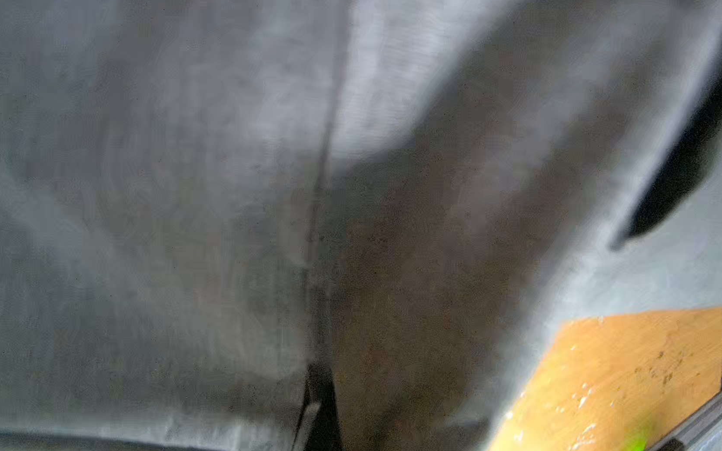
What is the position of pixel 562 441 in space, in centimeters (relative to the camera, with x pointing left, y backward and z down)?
(-22.3, -33.3, 22.6)

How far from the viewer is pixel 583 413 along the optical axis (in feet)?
1.135

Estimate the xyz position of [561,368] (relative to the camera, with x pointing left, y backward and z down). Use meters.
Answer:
(-0.213, -0.320, 0.143)

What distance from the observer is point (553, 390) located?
0.317 metres

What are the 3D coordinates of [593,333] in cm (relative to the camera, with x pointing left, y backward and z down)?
(-26.0, -33.9, 11.4)

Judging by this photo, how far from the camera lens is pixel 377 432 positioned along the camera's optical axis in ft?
0.214

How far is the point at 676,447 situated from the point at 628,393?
164 millimetres

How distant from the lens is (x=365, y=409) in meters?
0.079

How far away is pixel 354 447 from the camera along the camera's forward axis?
2.64 inches

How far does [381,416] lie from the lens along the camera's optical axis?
72 mm

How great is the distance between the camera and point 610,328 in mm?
354

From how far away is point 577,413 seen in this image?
0.341 meters

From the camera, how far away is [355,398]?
0.075 metres
